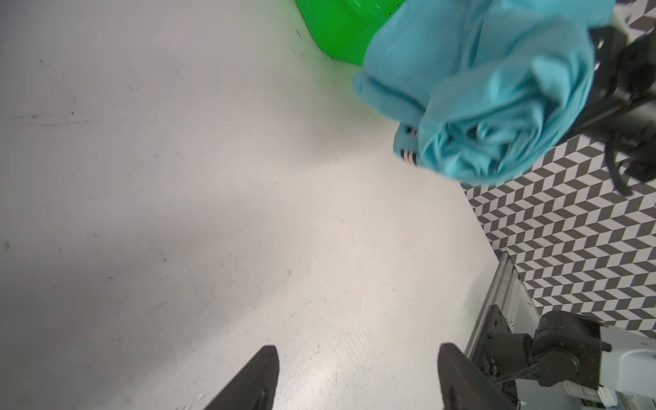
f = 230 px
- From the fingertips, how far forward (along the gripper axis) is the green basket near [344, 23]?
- 36.2 centimeters
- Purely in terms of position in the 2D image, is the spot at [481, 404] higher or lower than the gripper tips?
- lower
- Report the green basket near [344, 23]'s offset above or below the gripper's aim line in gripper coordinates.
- 17.1 centimeters up
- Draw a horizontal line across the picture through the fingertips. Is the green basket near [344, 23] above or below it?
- above
